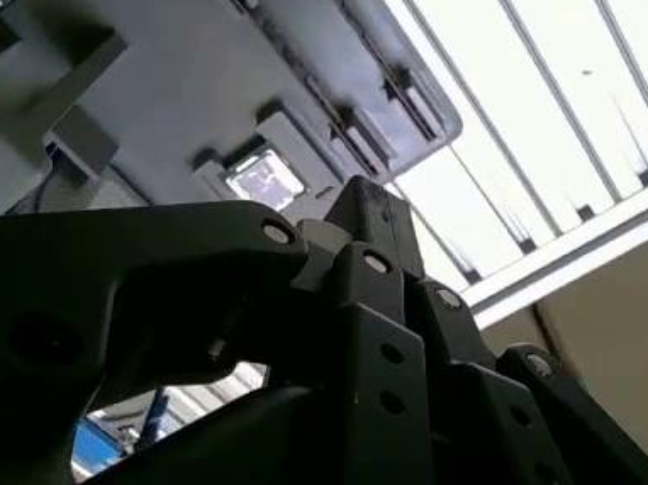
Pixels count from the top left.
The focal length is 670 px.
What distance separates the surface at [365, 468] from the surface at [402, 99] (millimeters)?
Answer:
Straight line: 294 mm.
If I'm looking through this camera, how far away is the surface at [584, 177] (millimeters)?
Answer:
387 mm.
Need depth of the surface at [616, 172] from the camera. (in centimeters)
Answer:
Roughly 38.5 cm.
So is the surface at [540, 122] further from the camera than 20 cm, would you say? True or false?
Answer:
True.
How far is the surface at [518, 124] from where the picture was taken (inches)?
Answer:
The depth is 14.5 in.
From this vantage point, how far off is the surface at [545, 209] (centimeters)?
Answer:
The surface at [545, 209] sits about 39.9 cm away.
